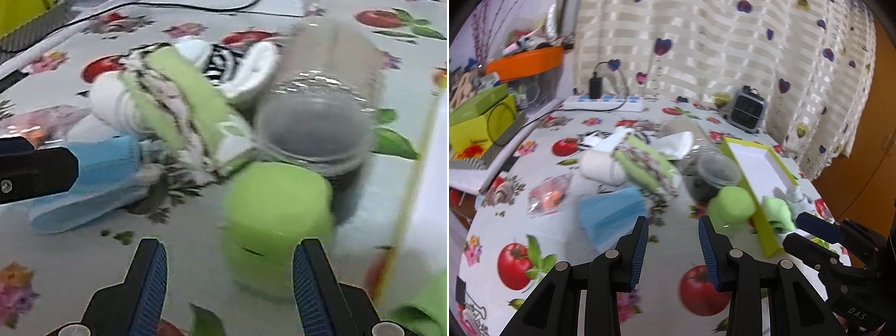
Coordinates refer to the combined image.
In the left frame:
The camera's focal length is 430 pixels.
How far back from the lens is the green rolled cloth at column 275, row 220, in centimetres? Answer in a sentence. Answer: In this image, the depth of the green rolled cloth at column 275, row 220 is roughly 19.5 centimetres.
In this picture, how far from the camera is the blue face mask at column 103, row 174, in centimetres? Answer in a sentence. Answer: The camera sees the blue face mask at column 103, row 174 at a depth of 28.5 centimetres.
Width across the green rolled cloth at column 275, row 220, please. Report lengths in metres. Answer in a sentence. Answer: The green rolled cloth at column 275, row 220 is roughly 0.054 metres across.
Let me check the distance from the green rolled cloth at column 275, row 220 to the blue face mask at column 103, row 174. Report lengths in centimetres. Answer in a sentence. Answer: The 3D distance between the green rolled cloth at column 275, row 220 and the blue face mask at column 103, row 174 comes to 14.0 centimetres.
